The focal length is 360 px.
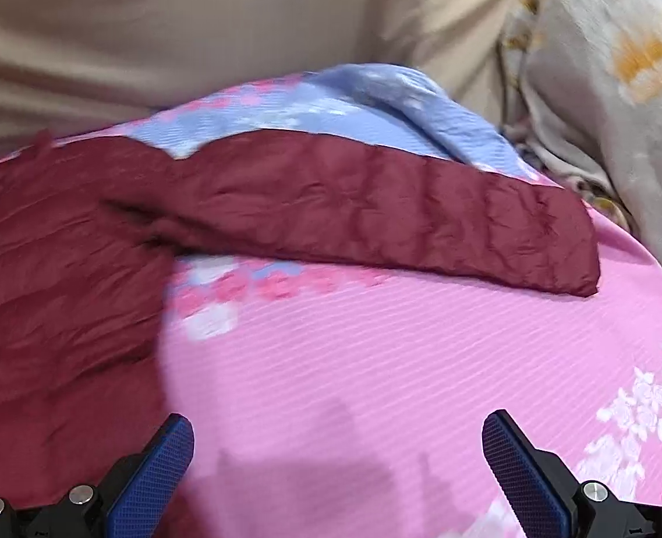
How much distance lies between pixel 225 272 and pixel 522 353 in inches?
9.08

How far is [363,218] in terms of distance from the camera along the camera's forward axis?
0.30 metres

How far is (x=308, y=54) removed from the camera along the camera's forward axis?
47.9 centimetres

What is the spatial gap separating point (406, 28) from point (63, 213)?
1.576 feet

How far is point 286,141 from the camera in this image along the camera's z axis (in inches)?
13.69

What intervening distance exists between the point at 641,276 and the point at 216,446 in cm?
44.9

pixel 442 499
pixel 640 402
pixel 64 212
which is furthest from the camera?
pixel 64 212

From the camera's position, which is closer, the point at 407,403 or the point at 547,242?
the point at 407,403

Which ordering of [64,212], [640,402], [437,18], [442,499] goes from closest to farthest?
1. [442,499]
2. [640,402]
3. [64,212]
4. [437,18]

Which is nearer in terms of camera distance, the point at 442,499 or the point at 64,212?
the point at 442,499

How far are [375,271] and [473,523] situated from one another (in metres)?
0.19

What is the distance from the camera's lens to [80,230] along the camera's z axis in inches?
10.44

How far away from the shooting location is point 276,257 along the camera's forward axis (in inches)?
11.02

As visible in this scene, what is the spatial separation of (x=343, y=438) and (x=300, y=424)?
25 mm

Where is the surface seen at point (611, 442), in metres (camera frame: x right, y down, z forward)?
(0.191, 0.110, 0.164)

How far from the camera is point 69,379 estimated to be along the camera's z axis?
172 mm

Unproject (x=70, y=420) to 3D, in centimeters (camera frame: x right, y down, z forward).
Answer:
(-15.1, 8.1, 15.1)

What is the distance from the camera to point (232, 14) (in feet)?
1.26

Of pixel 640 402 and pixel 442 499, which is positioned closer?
pixel 442 499

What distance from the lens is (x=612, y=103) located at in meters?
0.31

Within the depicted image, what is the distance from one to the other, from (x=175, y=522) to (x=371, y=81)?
0.48 meters

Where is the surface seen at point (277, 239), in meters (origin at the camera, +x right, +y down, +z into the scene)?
(-0.042, -0.024, 0.278)

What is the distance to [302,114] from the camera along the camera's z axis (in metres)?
0.43
